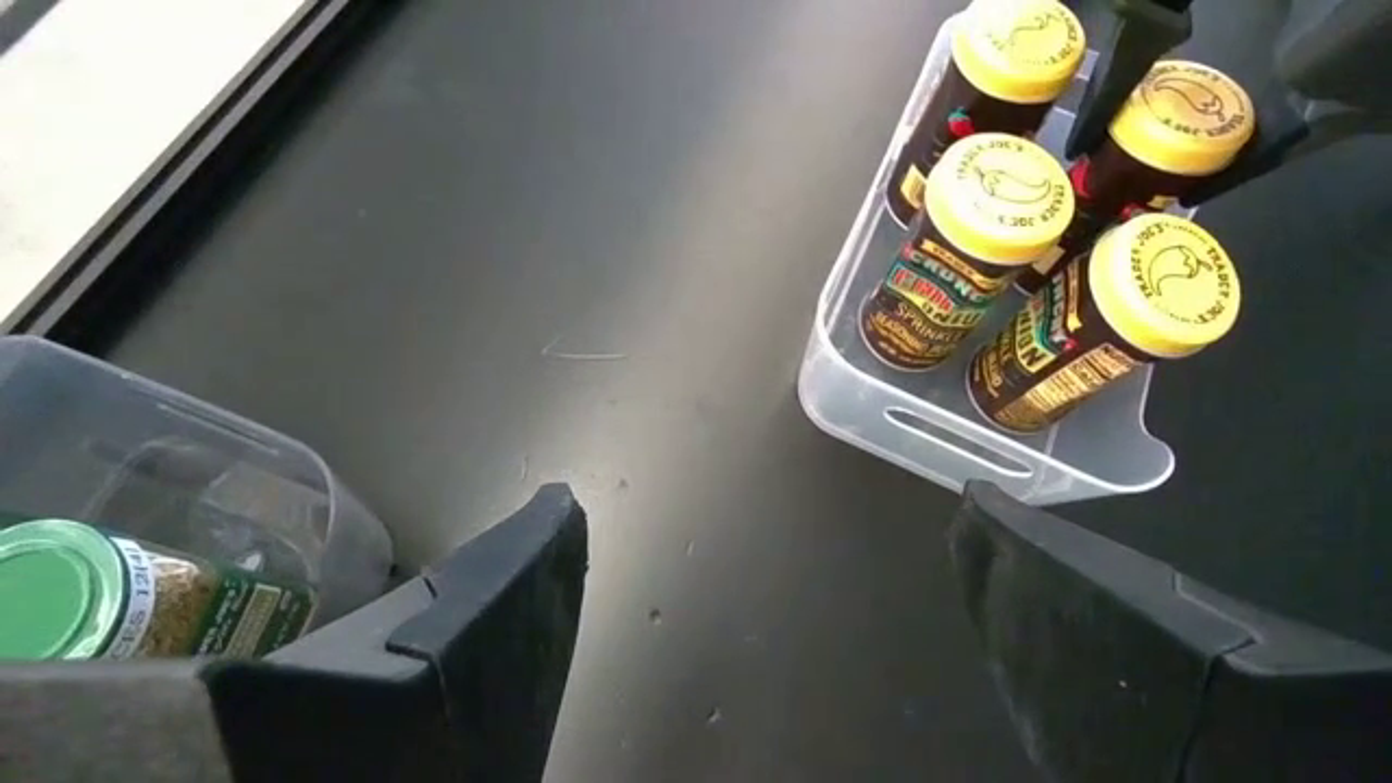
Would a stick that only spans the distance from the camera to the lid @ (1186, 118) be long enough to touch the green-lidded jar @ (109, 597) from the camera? yes
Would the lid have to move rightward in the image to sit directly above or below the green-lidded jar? no
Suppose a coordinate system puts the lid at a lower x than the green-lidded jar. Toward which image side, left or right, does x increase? left
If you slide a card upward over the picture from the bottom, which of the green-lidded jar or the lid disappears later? the lid
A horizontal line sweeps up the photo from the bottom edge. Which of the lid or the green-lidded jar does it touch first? the green-lidded jar
